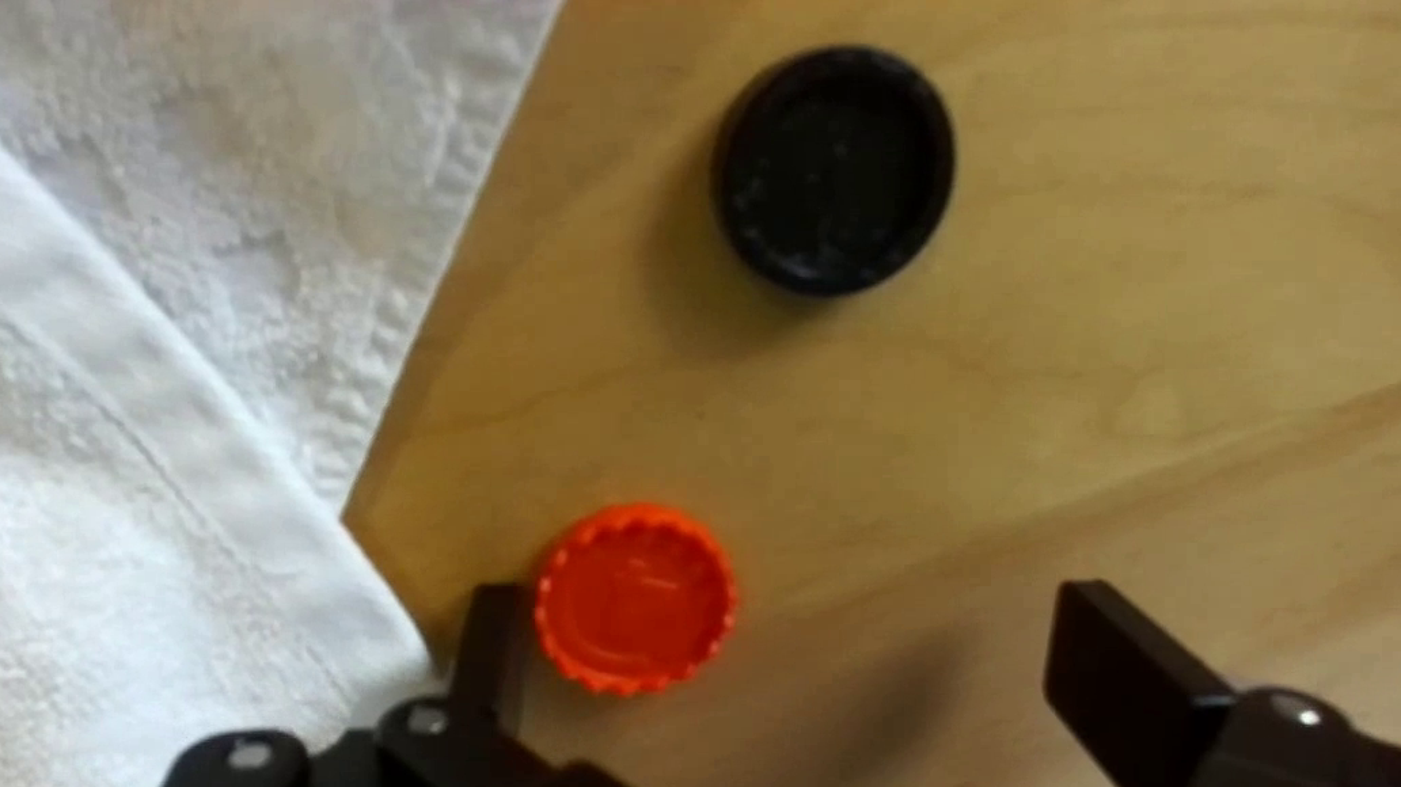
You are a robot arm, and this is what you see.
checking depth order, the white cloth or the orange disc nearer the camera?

The white cloth

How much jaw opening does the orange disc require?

3.1 cm

